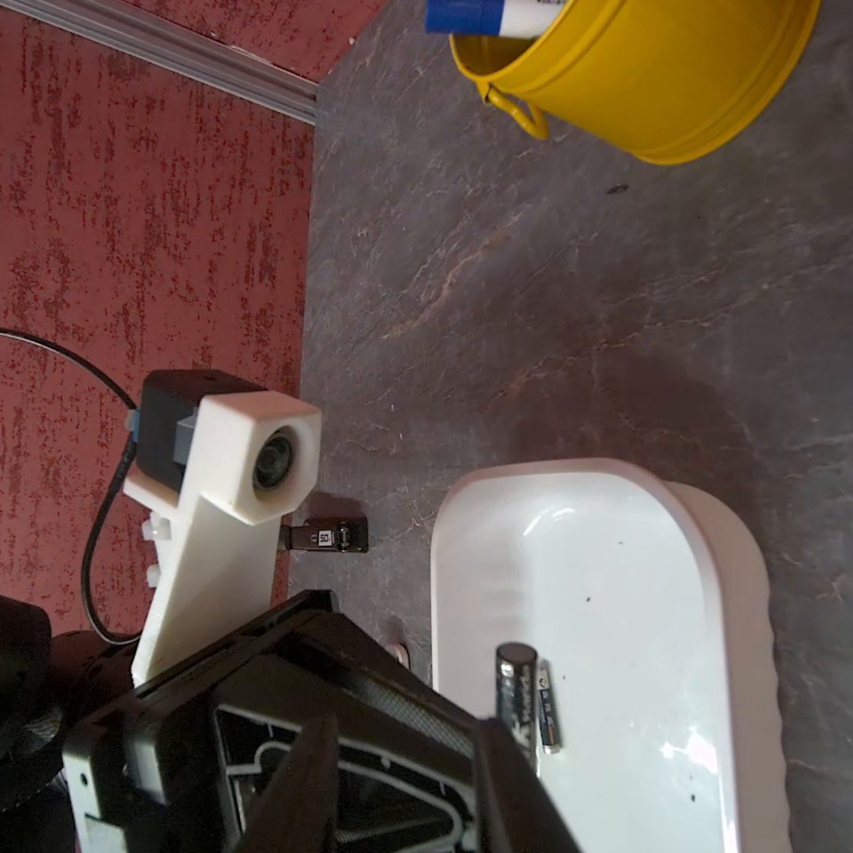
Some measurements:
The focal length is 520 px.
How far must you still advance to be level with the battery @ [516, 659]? about 0.027 metres
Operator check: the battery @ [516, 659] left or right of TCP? right
